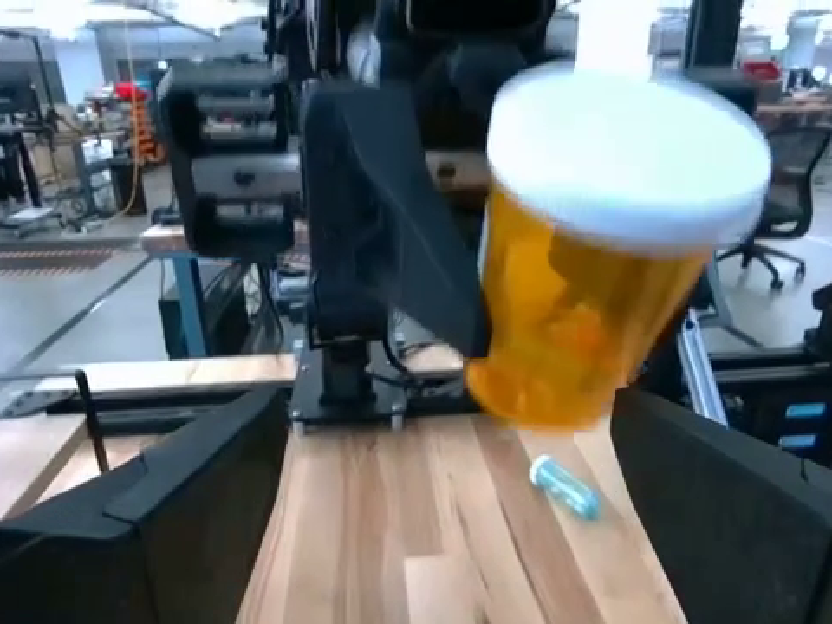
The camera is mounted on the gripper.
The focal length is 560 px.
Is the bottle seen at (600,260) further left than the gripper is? No.
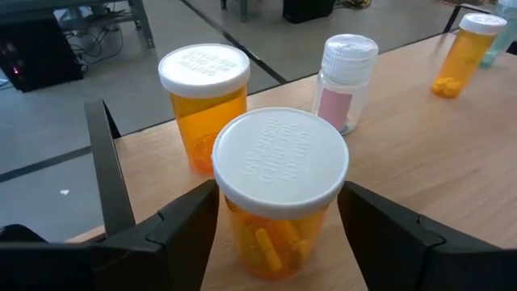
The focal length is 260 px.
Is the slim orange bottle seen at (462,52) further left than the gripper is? No.
